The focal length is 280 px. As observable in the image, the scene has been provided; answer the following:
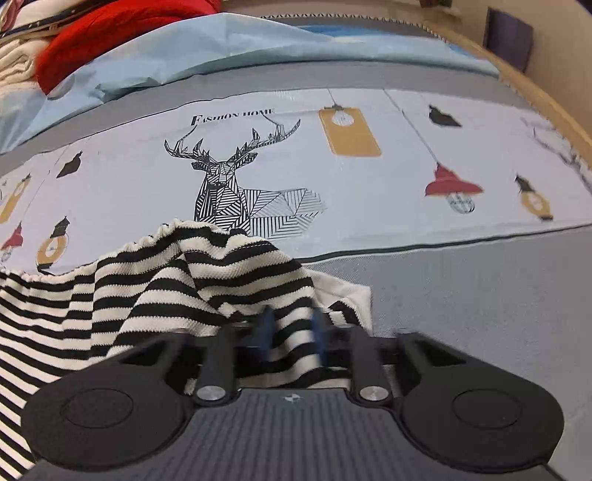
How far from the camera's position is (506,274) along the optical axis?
199mm

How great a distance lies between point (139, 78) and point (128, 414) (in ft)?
2.18

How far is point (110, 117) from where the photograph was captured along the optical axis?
1.382 ft

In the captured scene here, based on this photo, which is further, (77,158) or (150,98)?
(150,98)

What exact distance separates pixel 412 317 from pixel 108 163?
1.381 feet

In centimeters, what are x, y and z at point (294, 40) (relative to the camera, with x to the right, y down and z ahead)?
(0.2, -46.1, 48.8)

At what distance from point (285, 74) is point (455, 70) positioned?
427 millimetres

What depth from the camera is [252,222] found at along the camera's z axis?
0.798ft

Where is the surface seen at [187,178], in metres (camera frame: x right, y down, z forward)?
(-0.116, -0.078, 0.284)

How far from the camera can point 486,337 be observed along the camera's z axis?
17.1cm

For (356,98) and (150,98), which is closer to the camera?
(356,98)

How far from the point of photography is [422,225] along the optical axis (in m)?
0.23

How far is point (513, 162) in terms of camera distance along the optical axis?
11.30 inches

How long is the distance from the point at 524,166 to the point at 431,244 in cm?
25.1

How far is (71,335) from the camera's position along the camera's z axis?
136 millimetres

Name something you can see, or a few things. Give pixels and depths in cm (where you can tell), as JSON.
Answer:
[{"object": "red cloth", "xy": [111, 32]}, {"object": "bedsheet", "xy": [370, 206], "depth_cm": 24.7}]

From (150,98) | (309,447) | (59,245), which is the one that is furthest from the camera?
(150,98)

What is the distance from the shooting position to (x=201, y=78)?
0.46m
